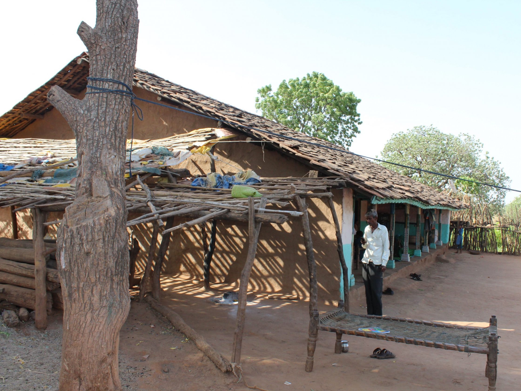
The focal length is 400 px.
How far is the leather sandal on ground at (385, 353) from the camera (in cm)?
539.1
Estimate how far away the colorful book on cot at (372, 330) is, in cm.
468.8
